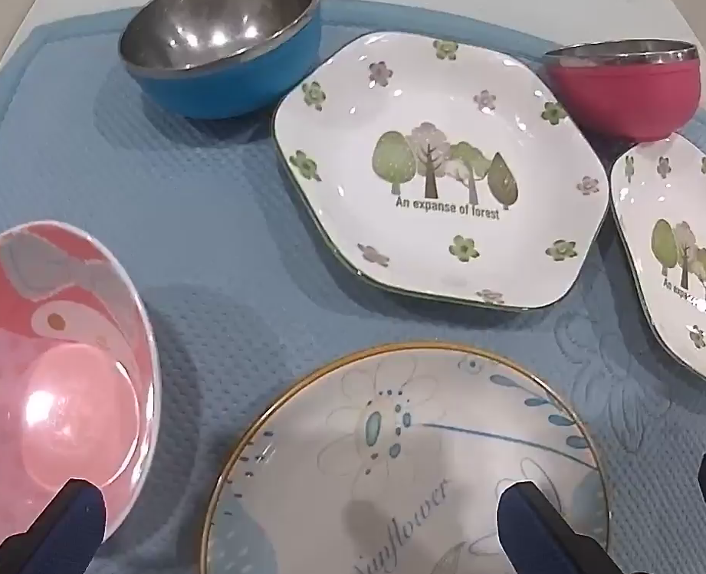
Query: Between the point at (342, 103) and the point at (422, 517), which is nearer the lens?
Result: The point at (422, 517)
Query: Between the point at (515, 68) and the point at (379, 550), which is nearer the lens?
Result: The point at (379, 550)
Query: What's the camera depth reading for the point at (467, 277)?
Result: About 23.1 cm
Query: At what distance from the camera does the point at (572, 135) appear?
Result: About 25.8 cm
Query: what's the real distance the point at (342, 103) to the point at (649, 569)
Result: About 33.2 cm
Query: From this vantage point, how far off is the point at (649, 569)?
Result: About 20.5 cm
